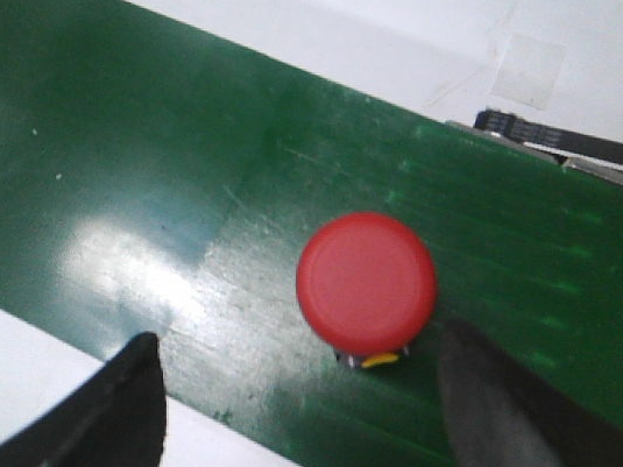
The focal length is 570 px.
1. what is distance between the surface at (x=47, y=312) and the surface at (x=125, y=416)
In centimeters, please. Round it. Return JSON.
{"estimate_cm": 17}
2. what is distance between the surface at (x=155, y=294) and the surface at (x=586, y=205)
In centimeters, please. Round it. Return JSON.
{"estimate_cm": 18}
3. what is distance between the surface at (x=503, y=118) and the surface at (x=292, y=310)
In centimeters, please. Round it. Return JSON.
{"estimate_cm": 14}
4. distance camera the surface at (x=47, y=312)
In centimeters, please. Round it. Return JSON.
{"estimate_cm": 24}
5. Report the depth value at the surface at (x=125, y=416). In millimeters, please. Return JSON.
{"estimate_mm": 91}
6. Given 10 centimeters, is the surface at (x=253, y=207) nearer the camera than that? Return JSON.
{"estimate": false}
